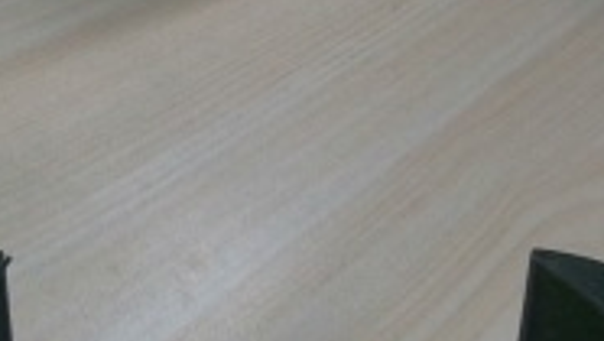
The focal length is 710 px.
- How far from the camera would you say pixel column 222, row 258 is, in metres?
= 0.150
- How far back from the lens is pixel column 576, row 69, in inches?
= 9.2
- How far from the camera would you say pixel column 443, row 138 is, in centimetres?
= 19.6
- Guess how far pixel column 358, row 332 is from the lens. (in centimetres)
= 15.0
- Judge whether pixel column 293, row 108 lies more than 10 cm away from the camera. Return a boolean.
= true
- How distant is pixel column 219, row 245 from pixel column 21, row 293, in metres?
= 0.043
